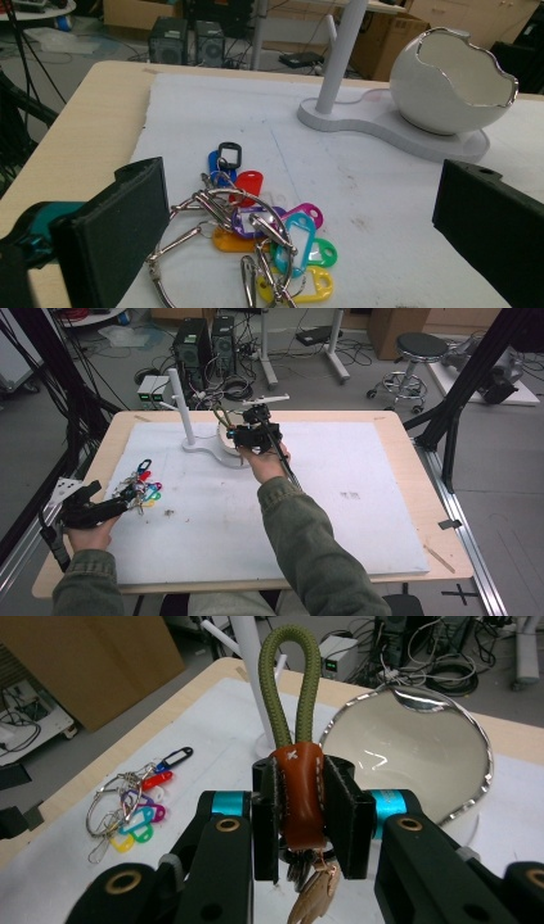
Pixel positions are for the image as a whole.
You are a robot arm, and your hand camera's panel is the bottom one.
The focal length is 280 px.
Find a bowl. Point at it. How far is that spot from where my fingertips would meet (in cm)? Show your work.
Where the fingertips would meet: at (294, 785), depth ≈ 11.2 cm
Bowl: at (410, 756), depth ≈ 26.8 cm
Forward = object depth − fingertip depth = 26.8 − 11.2 = 15.6 cm
Right of the fingertips ≈ 12.6 cm
Down from the fingertips ≈ -1.9 cm
Distance = √(forward² + right² + down²) = √(15.6² + 12.6² + (-1.9)²) = 20.1 cm
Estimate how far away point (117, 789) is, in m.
0.376
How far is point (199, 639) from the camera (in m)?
2.217
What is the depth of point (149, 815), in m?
0.336
